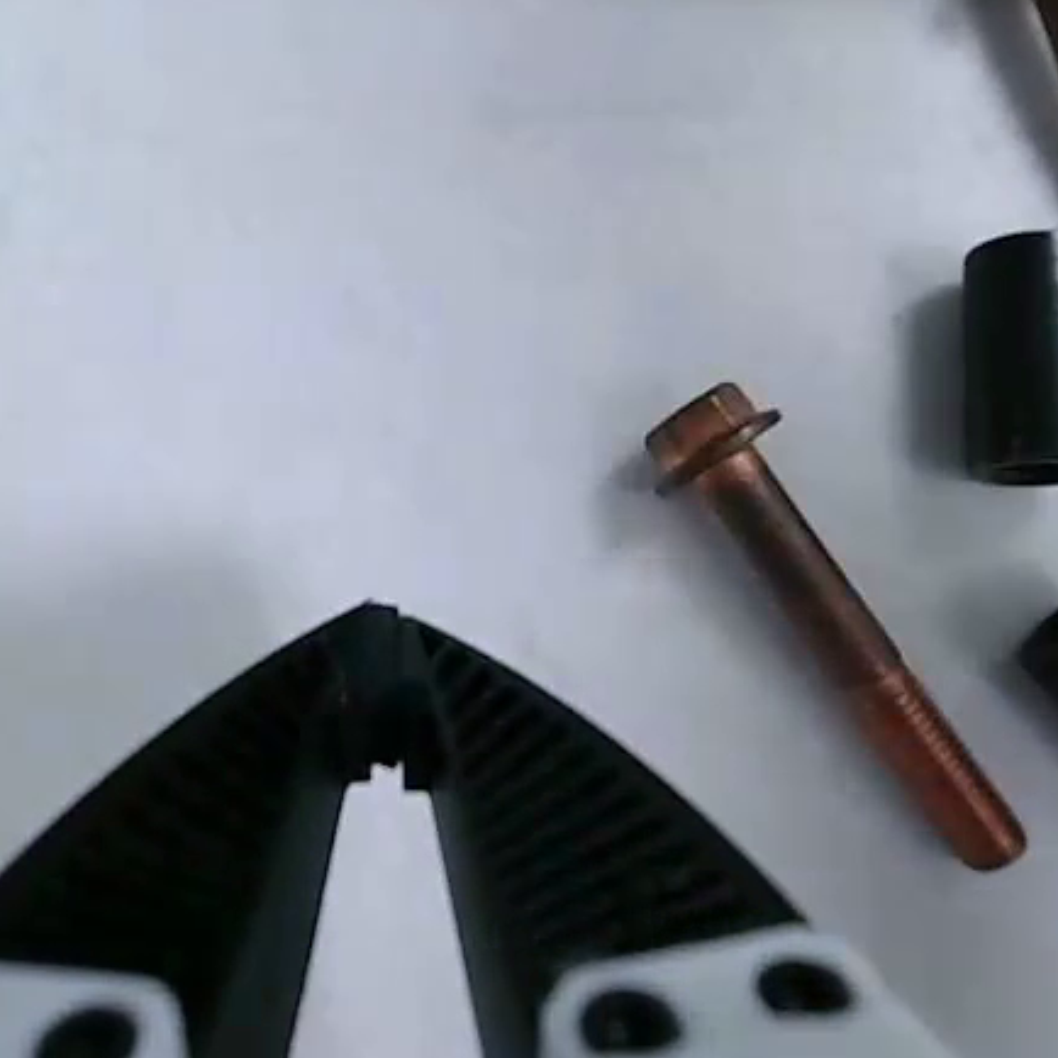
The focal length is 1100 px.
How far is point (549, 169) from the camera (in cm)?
18.0
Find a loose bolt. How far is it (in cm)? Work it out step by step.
Position in the image: (827, 630)
Edge pixels: (681, 408), (1023, 830)
Apparent size = √((1023 − 681)² + (830 − 408)²) = 543 px
Real size ≈ 7.2 cm
Depth = focal length × real size / apparent size = 1100 × 7.2 / 543 = 14.6 cm
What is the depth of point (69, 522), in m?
0.168
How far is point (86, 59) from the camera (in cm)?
18.8
